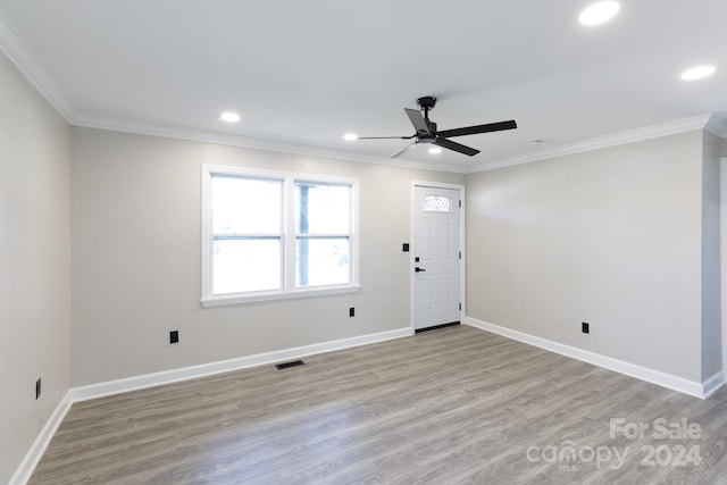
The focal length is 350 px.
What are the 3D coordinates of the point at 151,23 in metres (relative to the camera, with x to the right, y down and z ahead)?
(-1.05, -1.09, 1.75)

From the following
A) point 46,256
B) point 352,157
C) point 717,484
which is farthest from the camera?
point 352,157

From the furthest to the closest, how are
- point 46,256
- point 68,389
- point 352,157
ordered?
point 352,157 > point 68,389 > point 46,256

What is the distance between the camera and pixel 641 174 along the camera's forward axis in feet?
11.4

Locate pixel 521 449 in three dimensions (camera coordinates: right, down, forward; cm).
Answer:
(107, 139, 236)

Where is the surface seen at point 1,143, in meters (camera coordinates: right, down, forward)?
(-1.90, -0.52, 1.84)

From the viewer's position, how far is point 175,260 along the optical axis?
135 inches

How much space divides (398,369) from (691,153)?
3.39m

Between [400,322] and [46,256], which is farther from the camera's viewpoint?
[400,322]

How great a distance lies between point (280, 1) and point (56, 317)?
2.81 meters

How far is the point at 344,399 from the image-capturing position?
10.0 ft

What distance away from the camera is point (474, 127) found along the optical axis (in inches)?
96.9

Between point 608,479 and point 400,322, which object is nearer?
point 608,479

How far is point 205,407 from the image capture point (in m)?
2.93

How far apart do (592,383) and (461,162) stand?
3130mm

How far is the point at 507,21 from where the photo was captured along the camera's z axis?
1.71 meters

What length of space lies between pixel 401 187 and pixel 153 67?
3216mm

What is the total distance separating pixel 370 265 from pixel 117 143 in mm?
2969

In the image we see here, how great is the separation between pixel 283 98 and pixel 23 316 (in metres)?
2.19

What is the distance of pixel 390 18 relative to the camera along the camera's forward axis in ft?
5.59

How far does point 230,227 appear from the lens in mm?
3760

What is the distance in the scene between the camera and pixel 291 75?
91.6 inches
